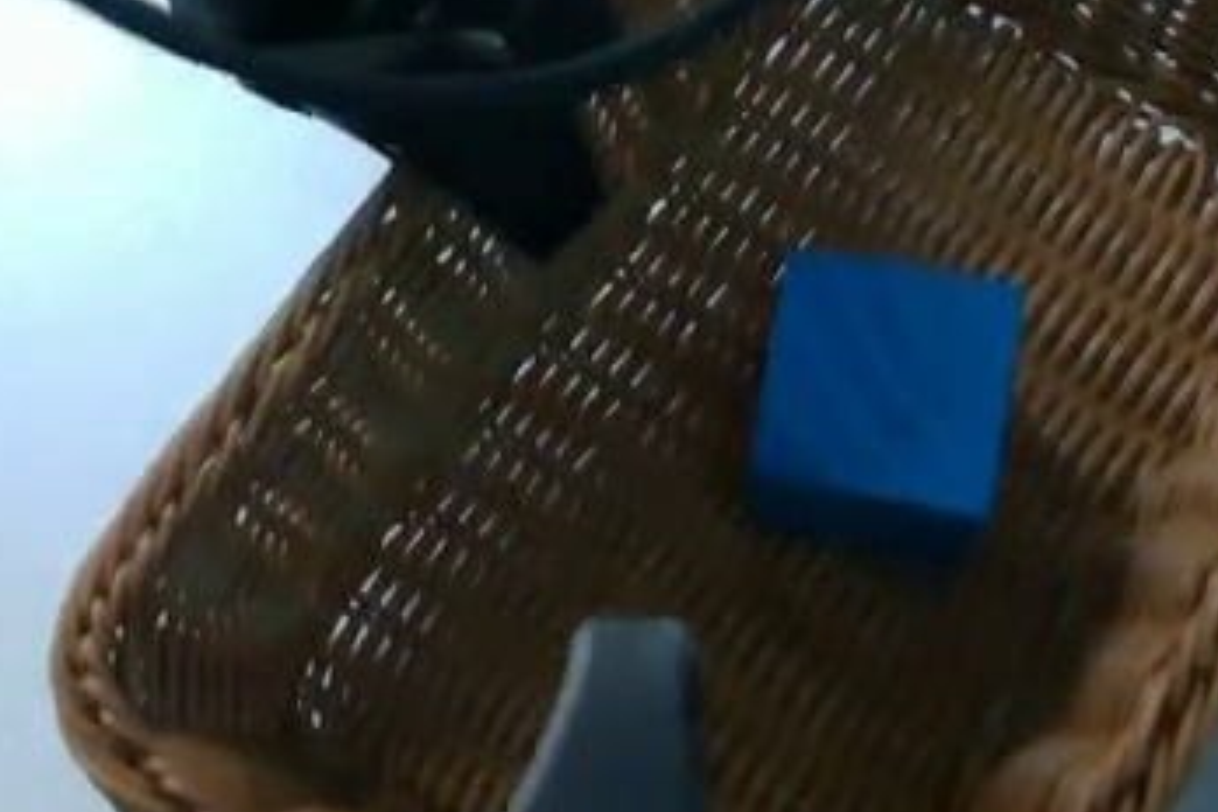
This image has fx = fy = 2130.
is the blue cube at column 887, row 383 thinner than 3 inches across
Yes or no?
Yes.
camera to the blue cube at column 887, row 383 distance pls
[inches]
Approximately 18 inches.
